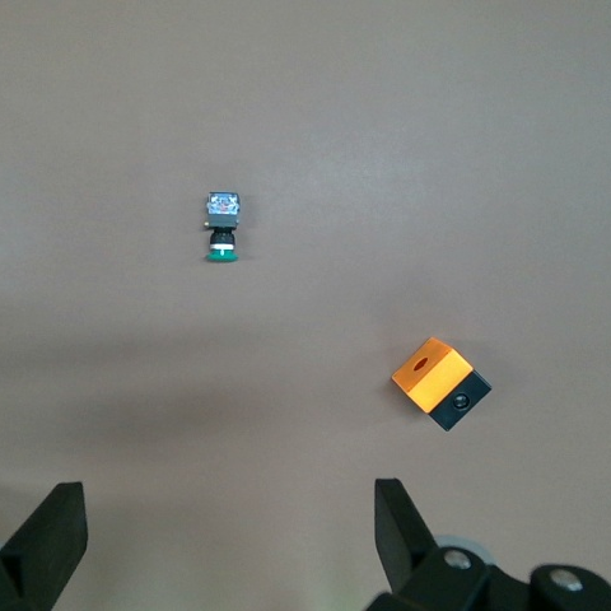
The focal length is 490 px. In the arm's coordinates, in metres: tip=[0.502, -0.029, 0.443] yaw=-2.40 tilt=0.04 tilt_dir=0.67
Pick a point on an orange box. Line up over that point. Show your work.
Orange box: at (438, 382)
Where the gripper would land: (264, 315)
Gap right in the picture ≈ 0.192 m
Gap up in the picture ≈ -0.066 m
Picture right, in the arm's axes = (cos(yaw), sin(yaw)) = (cos(-2.40), sin(-2.40)) = (-0.737, -0.675)
Picture up, in the arm's axes = (-sin(yaw), cos(yaw)) = (0.675, -0.737)
Move = gap right × picture right + gap up × picture up = 0.192 × (-0.737, -0.675) + (-0.066) × (0.675, -0.737) = (-0.186, -0.081) m
New position = tip + move = (0.502, -0.029) + (-0.186, -0.081) = (0.316, -0.110) m
Length of the move = √((-0.186)² + (-0.081)²) = 0.203 m
Lined up to begin with (within 0.02 m)? 0.203 ≥ 0.02, so no
